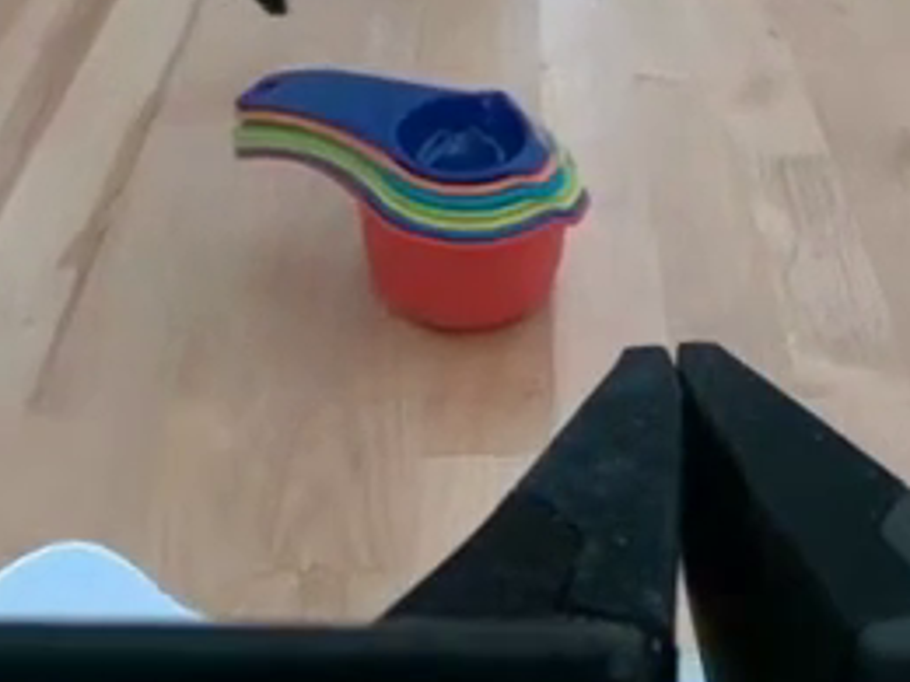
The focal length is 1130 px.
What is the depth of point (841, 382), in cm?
43.3
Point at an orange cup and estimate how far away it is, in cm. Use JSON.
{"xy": [467, 288], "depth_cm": 41.9}
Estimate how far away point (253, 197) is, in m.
0.49
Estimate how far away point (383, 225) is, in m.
0.41
